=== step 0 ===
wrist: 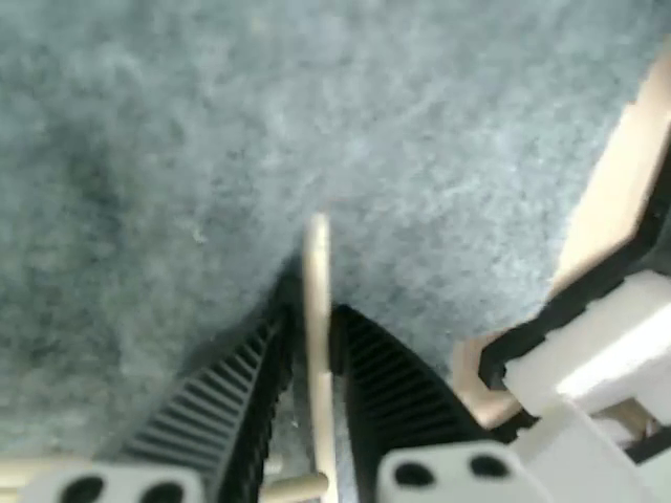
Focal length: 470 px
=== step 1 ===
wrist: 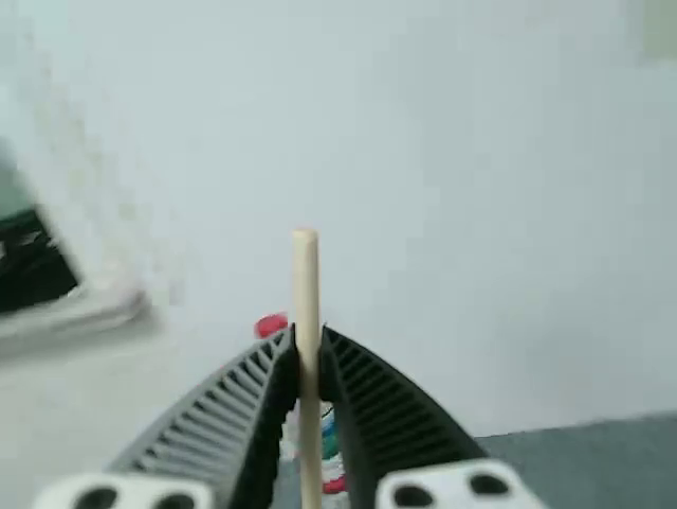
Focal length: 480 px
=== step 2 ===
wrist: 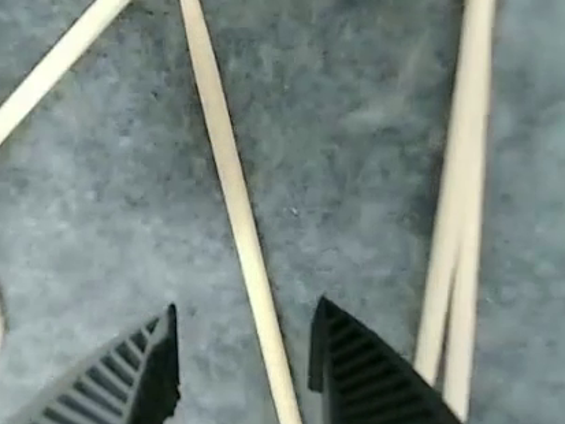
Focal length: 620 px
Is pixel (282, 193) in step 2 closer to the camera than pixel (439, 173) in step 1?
yes
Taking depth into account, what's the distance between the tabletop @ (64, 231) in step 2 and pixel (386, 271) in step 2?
about 0.084 meters
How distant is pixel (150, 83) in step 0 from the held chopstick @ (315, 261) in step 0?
about 0.053 meters
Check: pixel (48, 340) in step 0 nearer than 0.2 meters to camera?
yes
